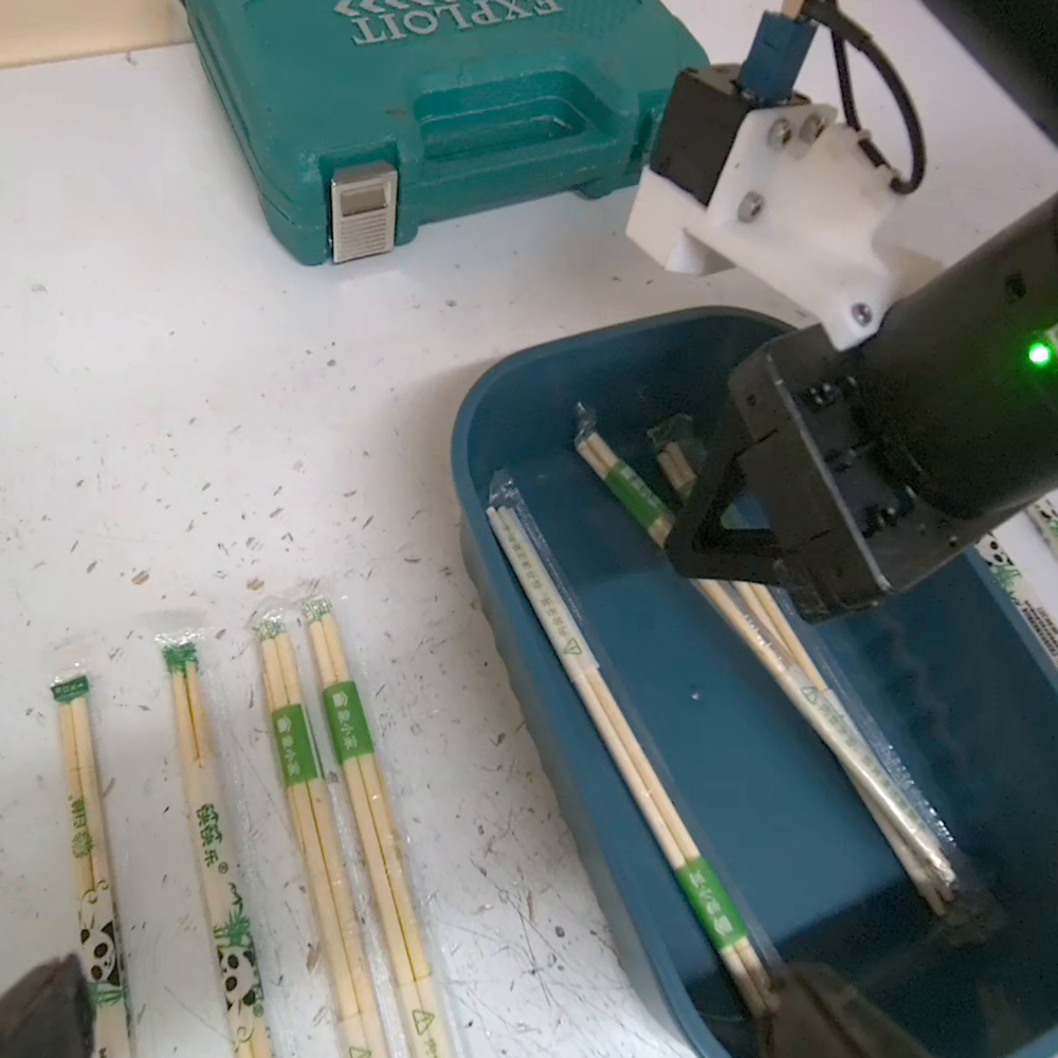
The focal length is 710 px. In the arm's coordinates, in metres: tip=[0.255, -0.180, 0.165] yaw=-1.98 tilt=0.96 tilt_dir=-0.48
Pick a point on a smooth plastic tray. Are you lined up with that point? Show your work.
Smooth plastic tray: pixel (960, 690)
Where the gripper would land if it went straight down: (384, 1000)
Gap right in the picture ≈ 0.202 m
Gap up in the picture ≈ 0.091 m
Picture right, in the arm's axes = (cos(yaw), sin(yaw)) = (cos(-1.98), sin(-1.98)) = (-0.398, -0.917)
Picture up, in the arm's axes = (-sin(yaw), cos(yaw)) = (0.917, -0.398)
Move = gap right × picture right + gap up × picture up = 0.202 × (-0.398, -0.917) + 0.091 × (0.917, -0.398) = (0.003, -0.221) m
Goal = tip + move = (0.255, -0.180) + (0.003, -0.221) = (0.258, -0.401) m
Length of the move = √(0.003² + (-0.221)²) = 0.221 m
Lined up (within 0.02 m)? 0.221 ≥ 0.02, so no
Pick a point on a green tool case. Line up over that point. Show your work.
Green tool case: pixel (417, 98)
Where the gripper would land if it went straight down: (384, 1000)
Gap right in the picture ≈ 0.002 m
Gap up in the picture ≈ 0.358 m
Picture right, in the arm's axes = (cos(yaw), sin(yaw)) = (cos(-1.98), sin(-1.98)) = (-0.398, -0.917)
Picture up, in the arm's axes = (-sin(yaw), cos(yaw)) = (0.917, -0.398)
Move = gap right × picture right + gap up × picture up = 0.002 × (-0.398, -0.917) + 0.358 × (0.917, -0.398) = (0.327, -0.144) m
Goal = tip + move = (0.255, -0.180) + (0.327, -0.144) = (0.582, -0.324) m
Length of the move = √(0.327² + (-0.144)²) = 0.357 m
Lined up already (within 0.02 m)? 0.357 ≥ 0.02, so no
